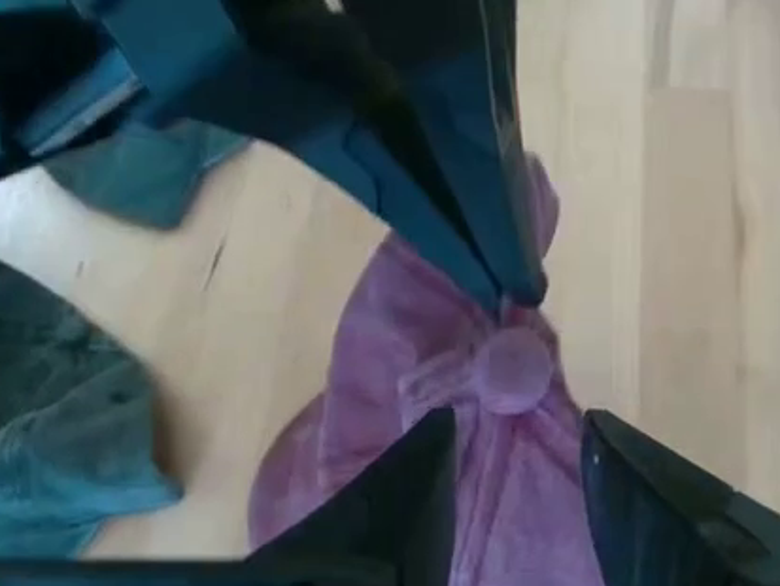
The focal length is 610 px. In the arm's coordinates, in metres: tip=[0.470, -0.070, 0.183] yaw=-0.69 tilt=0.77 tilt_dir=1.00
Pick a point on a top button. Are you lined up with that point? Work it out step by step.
Top button: at (512, 369)
Spot straight below the gripper: (534, 543)
Offset right in the image ≈ -0.002 m
Offset up in the image ≈ 0.019 m
Image right, in the arm's axes = (cos(yaw), sin(yaw)) = (cos(-0.69), sin(-0.69)) = (0.771, -0.637)
Image up, in the arm's axes = (-sin(yaw), cos(yaw)) = (0.637, 0.771)
Move = offset right × image right + offset up × image up = -0.002 × (0.771, -0.637) + 0.019 × (0.637, 0.771) = (0.011, 0.016) m
New position = tip + move = (0.470, -0.070) + (0.011, 0.016) = (0.481, -0.054) m
Length of the move = √(0.011² + 0.016²) = 0.019 m
Lined up (within 0.02 m)? 0.019 < 0.02, so yes
